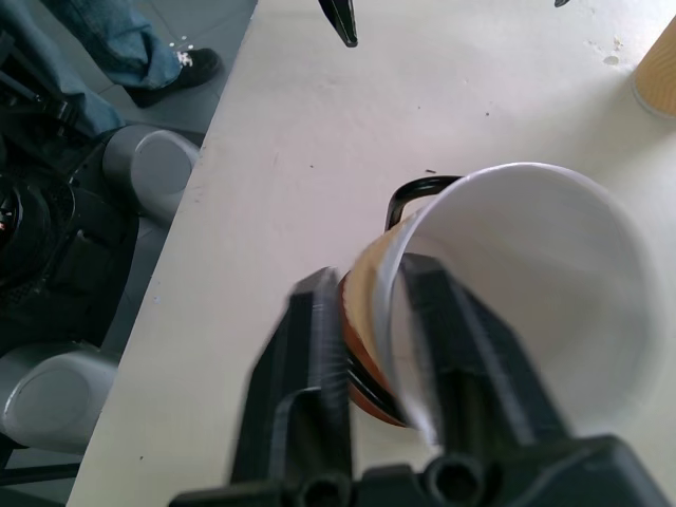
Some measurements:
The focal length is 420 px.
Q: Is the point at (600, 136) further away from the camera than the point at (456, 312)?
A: Yes
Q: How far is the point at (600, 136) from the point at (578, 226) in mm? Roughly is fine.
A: 224
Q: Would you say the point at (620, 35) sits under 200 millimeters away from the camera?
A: No
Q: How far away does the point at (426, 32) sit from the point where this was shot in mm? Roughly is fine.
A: 303
